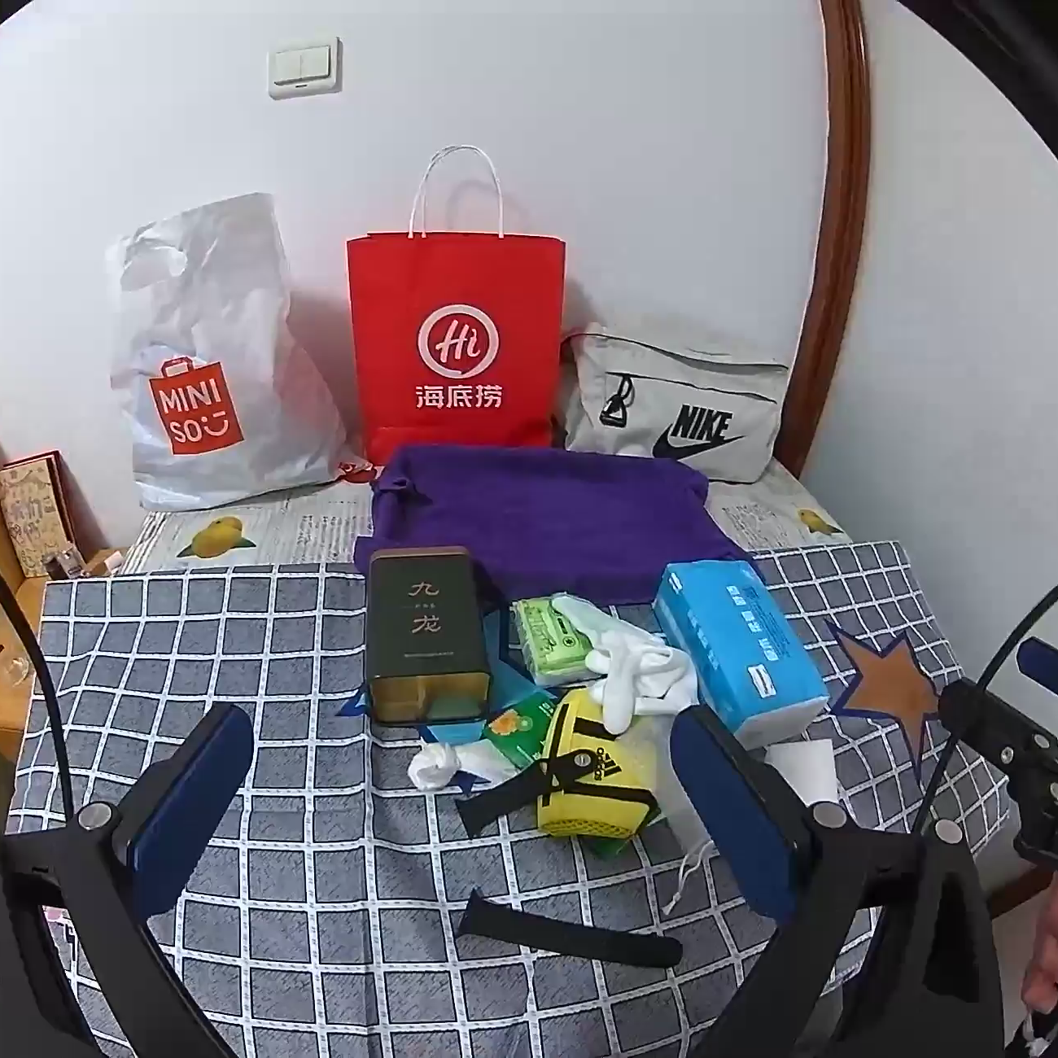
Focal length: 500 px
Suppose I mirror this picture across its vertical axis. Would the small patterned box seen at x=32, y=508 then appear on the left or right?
right
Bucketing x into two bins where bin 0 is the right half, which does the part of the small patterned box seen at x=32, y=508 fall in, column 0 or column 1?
column 1
